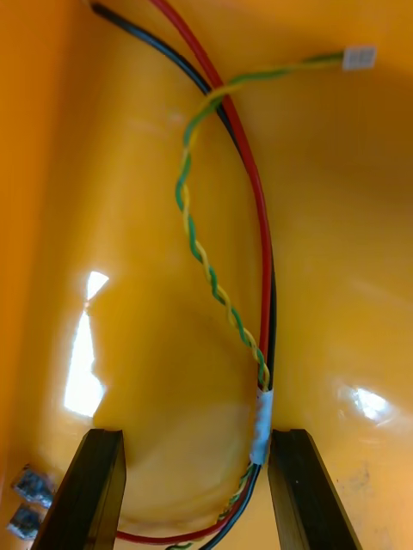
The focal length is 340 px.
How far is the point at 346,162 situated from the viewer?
74mm

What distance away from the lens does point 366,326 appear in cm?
8.7

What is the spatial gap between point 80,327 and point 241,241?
0.155 feet

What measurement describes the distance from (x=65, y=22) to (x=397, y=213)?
81 millimetres

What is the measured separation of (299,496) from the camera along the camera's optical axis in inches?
3.06

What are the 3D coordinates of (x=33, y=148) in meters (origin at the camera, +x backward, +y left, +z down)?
(-0.074, 0.036, -0.028)

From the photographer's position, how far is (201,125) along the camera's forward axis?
0.072 m

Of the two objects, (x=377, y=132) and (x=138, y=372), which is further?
(x=138, y=372)

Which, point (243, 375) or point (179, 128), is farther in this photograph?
point (243, 375)

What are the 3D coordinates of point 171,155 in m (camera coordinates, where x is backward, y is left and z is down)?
(-0.074, 0.006, -0.026)

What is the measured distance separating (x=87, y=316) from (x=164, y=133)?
0.049 m

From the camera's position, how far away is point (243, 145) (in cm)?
7.1

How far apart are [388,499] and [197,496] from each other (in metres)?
0.062

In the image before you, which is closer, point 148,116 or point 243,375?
point 148,116

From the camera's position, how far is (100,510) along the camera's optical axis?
7.7 cm

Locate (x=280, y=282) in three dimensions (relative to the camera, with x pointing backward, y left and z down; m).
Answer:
(-0.084, -0.020, 0.002)

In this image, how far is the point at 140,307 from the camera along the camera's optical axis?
0.284ft

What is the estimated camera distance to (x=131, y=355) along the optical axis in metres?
0.091

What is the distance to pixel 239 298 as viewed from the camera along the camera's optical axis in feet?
0.279

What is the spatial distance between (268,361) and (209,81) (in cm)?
6.8
